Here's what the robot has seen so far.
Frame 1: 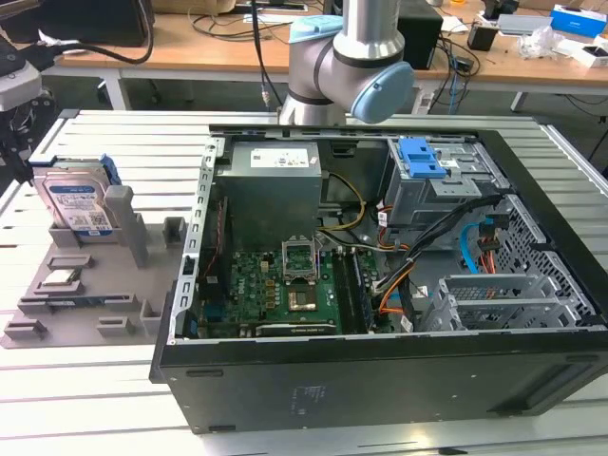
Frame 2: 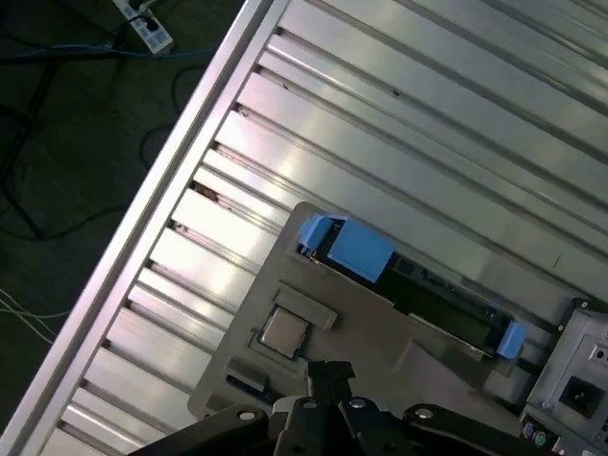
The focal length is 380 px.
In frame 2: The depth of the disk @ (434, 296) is 182 mm.
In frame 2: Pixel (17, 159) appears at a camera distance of 1174 mm.
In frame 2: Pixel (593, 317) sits 325 mm from the camera.
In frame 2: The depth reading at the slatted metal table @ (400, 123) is 346 mm.
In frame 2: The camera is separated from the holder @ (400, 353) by 325 mm.
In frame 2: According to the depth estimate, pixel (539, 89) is 348 mm from the camera.
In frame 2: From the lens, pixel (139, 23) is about 1179 mm away.
